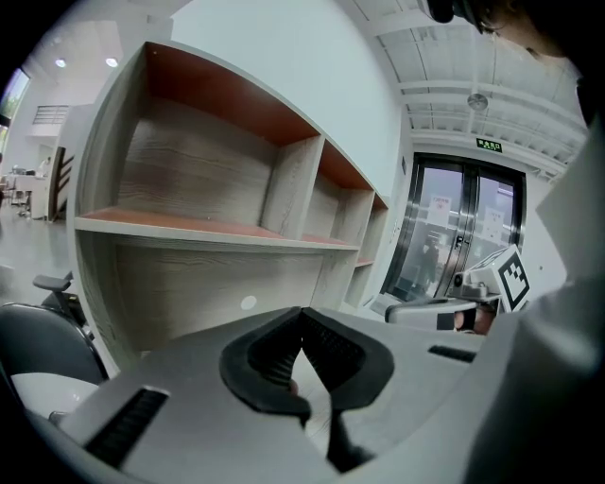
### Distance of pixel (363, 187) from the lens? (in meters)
0.454 m

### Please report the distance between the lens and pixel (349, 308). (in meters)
0.693 m

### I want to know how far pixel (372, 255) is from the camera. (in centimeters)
67.1 cm

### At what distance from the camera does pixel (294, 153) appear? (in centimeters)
27.3 cm

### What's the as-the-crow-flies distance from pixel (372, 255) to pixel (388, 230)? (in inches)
38.2 in

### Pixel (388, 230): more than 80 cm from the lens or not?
yes

